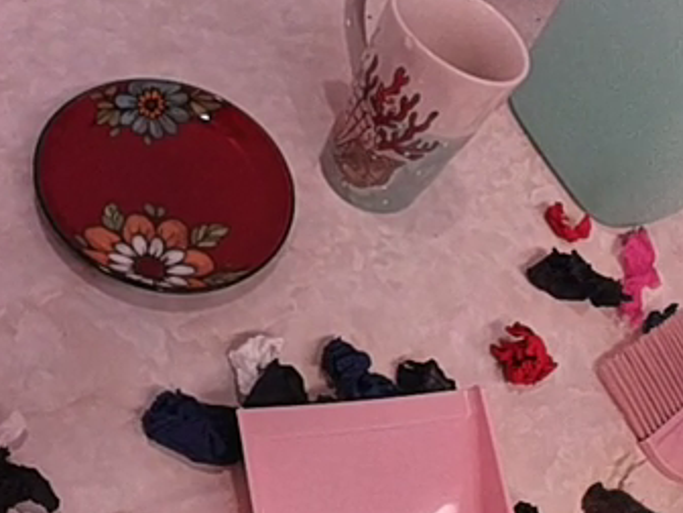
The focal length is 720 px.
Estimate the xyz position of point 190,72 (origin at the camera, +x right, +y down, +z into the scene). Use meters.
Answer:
(-0.108, -0.132, 0.497)

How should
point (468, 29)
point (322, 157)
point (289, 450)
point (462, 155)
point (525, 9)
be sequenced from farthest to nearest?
point (525, 9), point (462, 155), point (322, 157), point (468, 29), point (289, 450)

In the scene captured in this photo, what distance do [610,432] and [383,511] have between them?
196 mm

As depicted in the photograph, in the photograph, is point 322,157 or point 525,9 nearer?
point 322,157

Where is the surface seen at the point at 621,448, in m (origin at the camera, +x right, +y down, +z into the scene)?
(0.192, 0.133, 0.458)

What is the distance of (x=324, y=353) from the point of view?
0.403 m

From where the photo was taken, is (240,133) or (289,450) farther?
(240,133)

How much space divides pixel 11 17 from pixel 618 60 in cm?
45.2

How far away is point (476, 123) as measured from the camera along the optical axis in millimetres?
418

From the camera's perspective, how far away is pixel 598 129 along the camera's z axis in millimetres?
538

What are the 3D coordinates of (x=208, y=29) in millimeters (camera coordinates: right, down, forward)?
(-102, -175, 530)

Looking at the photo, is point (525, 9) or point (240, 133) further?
point (525, 9)

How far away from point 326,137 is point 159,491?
28.1 centimetres

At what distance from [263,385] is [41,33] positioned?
29.9 cm

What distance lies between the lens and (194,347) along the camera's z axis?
382mm

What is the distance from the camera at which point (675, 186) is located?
0.544m

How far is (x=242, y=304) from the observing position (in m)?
0.409

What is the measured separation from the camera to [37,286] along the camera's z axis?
1.191 ft

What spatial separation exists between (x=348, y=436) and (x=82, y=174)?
0.214 metres

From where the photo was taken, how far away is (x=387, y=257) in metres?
0.472

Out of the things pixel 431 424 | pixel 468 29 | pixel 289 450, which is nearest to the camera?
pixel 289 450

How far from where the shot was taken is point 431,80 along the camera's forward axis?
387mm

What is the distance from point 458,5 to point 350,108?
9.7cm
